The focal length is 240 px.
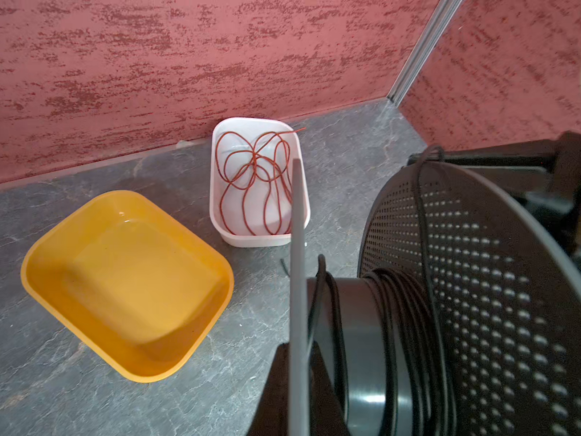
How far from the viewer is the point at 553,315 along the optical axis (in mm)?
58

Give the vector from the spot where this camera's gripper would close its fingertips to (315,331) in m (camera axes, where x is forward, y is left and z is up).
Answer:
(0.003, -0.008, 0.008)

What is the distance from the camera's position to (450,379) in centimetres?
9.3

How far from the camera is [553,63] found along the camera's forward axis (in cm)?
45.3

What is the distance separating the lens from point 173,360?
0.332 m

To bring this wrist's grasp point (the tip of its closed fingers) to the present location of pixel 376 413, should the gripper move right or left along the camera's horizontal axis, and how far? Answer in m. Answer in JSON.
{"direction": "right", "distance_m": 0.031}

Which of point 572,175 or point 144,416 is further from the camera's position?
point 144,416

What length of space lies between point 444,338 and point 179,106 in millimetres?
517

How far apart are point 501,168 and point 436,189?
0.240 feet

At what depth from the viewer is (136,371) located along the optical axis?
28.8cm

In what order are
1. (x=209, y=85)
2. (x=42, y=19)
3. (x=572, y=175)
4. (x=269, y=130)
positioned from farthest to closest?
(x=269, y=130) → (x=209, y=85) → (x=42, y=19) → (x=572, y=175)

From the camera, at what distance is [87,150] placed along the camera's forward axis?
45.9 centimetres

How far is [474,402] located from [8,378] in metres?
0.486

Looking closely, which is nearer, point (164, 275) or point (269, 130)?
point (164, 275)

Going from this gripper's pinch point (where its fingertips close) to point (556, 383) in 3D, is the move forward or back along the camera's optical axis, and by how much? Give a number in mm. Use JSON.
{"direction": "back", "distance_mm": 38}

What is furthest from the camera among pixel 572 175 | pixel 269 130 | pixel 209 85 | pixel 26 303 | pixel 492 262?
pixel 269 130

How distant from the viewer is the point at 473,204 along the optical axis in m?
0.084

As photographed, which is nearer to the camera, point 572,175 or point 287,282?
point 572,175

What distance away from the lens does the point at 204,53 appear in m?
0.409

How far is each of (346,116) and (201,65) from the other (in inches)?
14.85

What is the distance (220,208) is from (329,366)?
1.287 ft

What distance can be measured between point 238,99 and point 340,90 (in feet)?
0.915

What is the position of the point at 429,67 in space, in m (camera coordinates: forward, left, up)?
(0.654, -0.379, 0.382)

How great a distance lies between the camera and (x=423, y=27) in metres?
0.597

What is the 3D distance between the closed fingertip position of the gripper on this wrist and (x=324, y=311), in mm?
22

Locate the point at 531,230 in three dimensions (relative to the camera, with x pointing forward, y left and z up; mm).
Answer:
(63, -64, -3)

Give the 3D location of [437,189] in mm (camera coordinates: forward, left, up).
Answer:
(105, -64, 12)
